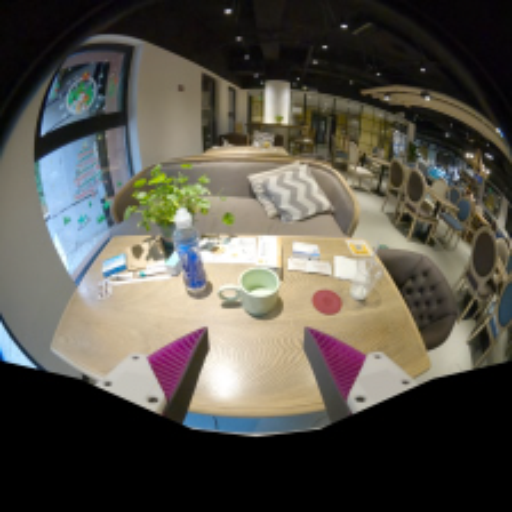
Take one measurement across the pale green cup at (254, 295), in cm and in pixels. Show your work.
Real span ≈ 11.5 cm
Edges: (240, 275), (266, 312)
Span in pixels = √((266 − 240)² + (312 − 275)²) = 45 px
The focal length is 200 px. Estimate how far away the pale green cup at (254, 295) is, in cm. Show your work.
Distance from the camera = focal length × real span ÷ span in pixels = 200 × 11.5 ÷ 45 = 51.1 cm
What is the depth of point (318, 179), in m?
1.443
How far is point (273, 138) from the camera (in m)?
3.597
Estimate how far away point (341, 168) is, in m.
5.361
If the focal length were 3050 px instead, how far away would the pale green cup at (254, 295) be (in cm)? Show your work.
Distance from the camera = focal length × real span ÷ span in pixels = 3050 × 11.5 ÷ 45 = 779.4 cm
